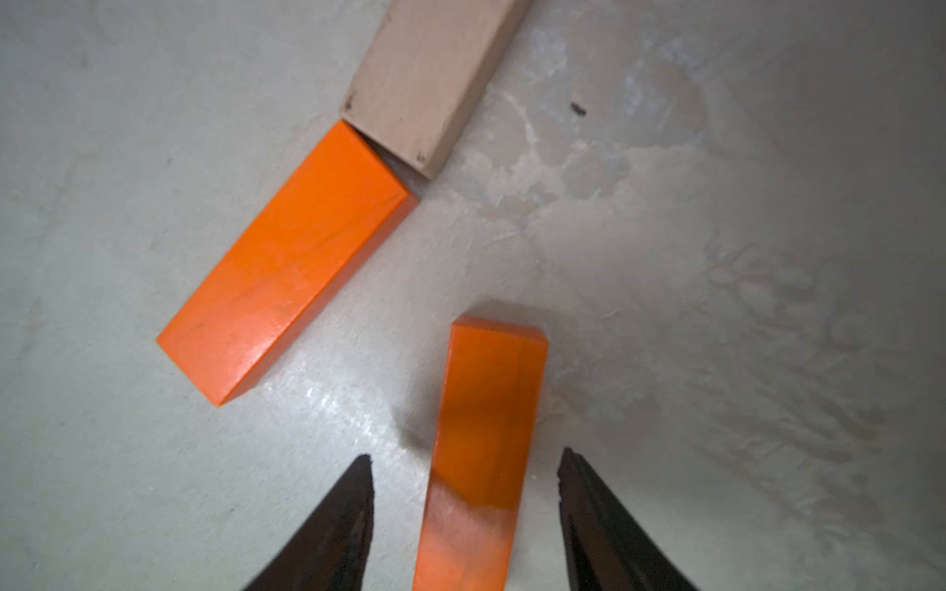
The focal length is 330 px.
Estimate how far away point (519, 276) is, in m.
0.108
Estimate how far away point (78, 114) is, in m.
0.117
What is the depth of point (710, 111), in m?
0.099
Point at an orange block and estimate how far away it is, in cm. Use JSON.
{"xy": [343, 202], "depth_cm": 9.6}
